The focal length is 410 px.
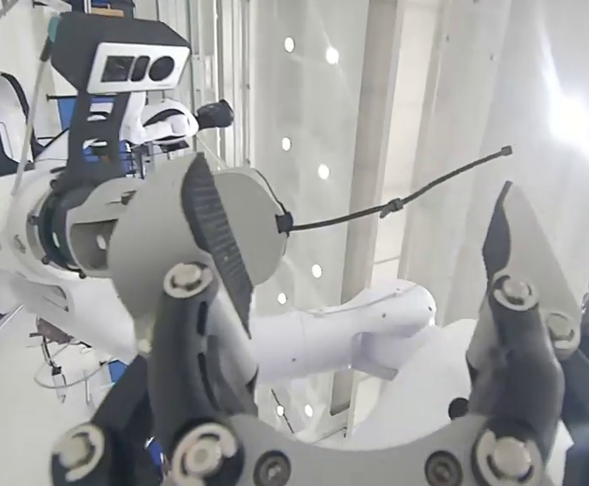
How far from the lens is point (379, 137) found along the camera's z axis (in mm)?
4098

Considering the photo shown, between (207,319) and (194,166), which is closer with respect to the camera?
(207,319)

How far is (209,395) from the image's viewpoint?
0.076 metres

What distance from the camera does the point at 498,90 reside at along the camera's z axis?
3.137 m

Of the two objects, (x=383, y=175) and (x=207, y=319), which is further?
(x=383, y=175)

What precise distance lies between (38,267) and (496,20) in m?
3.758

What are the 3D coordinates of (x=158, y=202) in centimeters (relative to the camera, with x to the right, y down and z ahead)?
(-3.4, -1.0, 10.7)

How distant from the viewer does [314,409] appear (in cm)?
551.9

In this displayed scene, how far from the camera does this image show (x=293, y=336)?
21.24 inches

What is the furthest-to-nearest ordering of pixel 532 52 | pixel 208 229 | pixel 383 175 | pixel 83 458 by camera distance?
pixel 383 175
pixel 532 52
pixel 208 229
pixel 83 458

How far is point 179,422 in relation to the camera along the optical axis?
0.073 metres

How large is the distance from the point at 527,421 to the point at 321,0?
4.916 meters

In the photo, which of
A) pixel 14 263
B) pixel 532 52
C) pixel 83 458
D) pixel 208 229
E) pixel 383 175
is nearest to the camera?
pixel 83 458

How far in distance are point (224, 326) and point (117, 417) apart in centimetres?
2.4

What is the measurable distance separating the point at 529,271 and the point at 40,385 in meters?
3.740

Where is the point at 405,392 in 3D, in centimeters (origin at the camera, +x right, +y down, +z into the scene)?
(11.7, 15.8, 43.8)

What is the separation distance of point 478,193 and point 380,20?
1927 millimetres

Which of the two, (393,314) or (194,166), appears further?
(393,314)

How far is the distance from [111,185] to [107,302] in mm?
161

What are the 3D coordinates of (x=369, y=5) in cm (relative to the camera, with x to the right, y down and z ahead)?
(70.8, -230.3, 362.9)

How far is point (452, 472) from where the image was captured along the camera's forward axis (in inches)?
2.39

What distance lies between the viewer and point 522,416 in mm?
65

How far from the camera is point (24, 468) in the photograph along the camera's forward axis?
2632 millimetres
